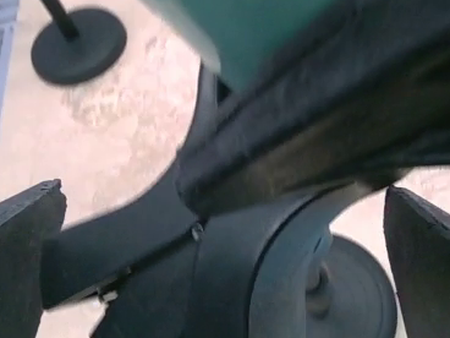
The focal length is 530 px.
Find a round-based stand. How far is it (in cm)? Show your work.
Pixel: (73, 60)
Edge pixels: (36, 73), (119, 21)
Span in the image = sqrt((119 - 36)^2 + (73 - 21)^2) = 98 px
Physical span: about 10.6 cm
Distance = focal length * physical span / span in the image = 530 * 10.6 / 98 = 57.3 cm
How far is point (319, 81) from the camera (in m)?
0.06
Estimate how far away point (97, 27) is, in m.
0.59
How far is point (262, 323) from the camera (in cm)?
9.6
